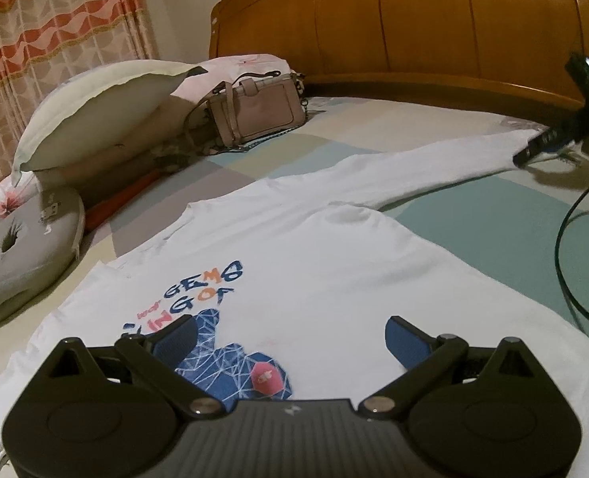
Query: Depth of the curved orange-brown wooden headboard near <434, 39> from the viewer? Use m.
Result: 0.526 meters
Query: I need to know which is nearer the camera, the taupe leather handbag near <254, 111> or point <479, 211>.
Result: Point <479, 211>
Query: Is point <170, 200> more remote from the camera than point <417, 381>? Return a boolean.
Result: True
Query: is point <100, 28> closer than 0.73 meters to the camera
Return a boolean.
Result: False
